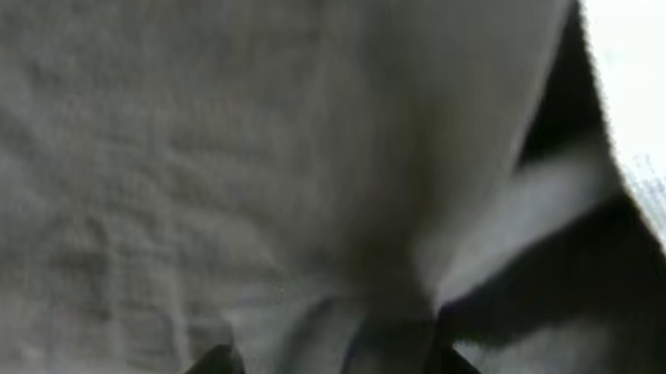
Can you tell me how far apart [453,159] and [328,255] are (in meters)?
0.028

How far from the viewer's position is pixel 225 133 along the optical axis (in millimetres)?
92

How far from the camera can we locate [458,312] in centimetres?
9.9

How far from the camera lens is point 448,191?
87mm

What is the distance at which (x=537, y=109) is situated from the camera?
0.080 m

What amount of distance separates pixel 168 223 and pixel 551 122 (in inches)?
2.70

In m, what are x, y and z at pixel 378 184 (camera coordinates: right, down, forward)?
(0.008, 0.000, 0.089)

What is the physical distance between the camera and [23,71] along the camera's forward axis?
0.300 ft

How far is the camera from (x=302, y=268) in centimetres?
9.6

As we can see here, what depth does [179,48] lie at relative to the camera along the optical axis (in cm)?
8.8

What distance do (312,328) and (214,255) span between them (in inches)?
0.90

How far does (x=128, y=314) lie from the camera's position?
0.105m

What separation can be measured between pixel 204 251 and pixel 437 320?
0.147 ft

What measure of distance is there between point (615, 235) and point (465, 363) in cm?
3.5

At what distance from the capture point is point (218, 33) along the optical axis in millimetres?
87

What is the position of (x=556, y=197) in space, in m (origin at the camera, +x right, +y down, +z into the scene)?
(0.037, 0.002, 0.088)

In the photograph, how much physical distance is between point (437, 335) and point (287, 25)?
2.43 inches

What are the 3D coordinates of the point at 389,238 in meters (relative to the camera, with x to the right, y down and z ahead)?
(0.010, 0.009, 0.092)
